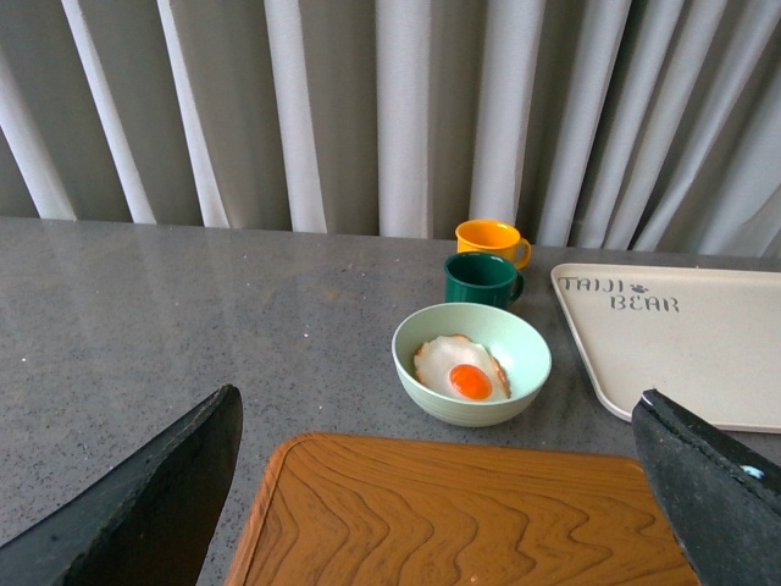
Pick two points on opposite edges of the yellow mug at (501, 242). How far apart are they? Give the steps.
Real size ≈ 9.8 cm
Edges: (455, 230), (531, 250)
Size in pixels = √((531 − 455)² + (250 − 230)²) = 79 px
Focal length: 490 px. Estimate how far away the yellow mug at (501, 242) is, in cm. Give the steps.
Distance from the camera = focal length × real size / size in pixels = 490 × 9.8 / 79 = 60.8 cm
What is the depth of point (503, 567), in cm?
29.6
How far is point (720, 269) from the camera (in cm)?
64.5
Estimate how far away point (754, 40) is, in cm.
52.3
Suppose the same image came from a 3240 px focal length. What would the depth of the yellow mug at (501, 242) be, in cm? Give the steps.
Distance from the camera = focal length × real size / size in pixels = 3240 × 9.8 / 79 = 401.9 cm
